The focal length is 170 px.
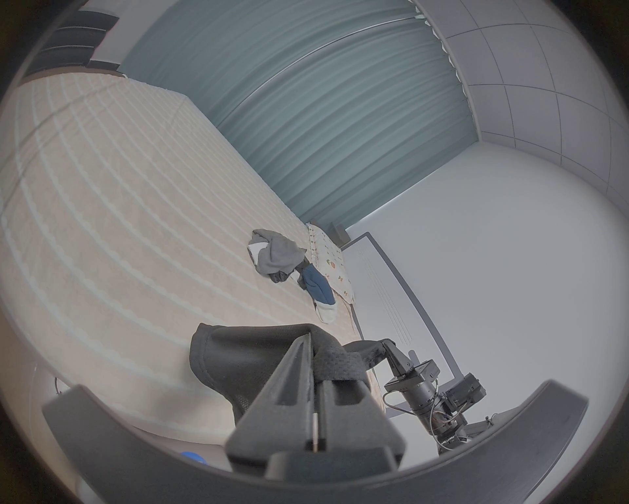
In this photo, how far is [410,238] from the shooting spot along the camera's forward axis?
1.329m

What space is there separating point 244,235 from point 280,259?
0.179 meters

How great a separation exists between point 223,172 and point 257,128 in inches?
33.82

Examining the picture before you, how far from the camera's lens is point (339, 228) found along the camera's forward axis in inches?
77.44

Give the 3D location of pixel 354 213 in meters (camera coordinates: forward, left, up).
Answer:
(1.894, -0.469, 0.435)

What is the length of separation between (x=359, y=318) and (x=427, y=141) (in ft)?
6.409

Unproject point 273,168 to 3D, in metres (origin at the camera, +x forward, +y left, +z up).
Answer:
(1.493, 0.386, 0.790)

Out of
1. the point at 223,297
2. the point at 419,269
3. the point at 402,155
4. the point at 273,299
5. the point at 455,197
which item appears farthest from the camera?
the point at 402,155

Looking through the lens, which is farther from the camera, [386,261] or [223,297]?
[386,261]

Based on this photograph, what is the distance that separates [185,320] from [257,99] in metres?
1.687

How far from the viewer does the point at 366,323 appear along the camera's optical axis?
107.7cm

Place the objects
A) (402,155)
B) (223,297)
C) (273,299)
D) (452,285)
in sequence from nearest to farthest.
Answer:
1. (223,297)
2. (273,299)
3. (452,285)
4. (402,155)

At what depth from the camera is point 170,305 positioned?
262mm

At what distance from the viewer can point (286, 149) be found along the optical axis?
4.620ft

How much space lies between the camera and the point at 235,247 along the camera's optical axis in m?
0.546

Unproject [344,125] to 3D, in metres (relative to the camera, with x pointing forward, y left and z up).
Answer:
(1.336, -0.287, 1.169)

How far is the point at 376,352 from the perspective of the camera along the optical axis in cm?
27.1

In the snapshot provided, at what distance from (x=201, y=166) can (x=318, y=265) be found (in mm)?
833

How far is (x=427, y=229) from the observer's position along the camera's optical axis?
1274 millimetres

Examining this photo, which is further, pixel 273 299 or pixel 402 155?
pixel 402 155

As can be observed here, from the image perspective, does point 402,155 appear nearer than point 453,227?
No

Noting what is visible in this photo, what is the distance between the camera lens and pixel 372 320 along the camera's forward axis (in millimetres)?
1062

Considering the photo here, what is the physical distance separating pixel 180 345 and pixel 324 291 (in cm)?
62.7
